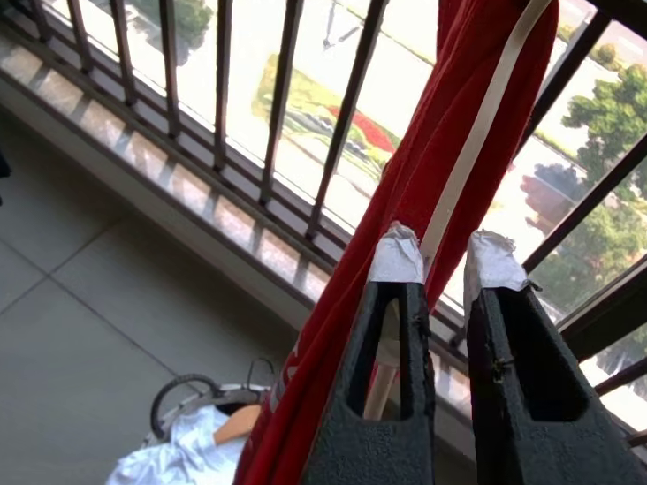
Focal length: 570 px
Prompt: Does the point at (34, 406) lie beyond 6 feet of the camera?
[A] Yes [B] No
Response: B

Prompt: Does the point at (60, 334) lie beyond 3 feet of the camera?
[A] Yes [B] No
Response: A

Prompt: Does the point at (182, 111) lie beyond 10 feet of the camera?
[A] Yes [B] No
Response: B

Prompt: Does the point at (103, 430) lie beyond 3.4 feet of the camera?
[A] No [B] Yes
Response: B

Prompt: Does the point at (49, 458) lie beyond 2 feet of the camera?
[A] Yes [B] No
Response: A

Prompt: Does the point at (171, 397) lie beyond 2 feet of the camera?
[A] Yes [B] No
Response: A

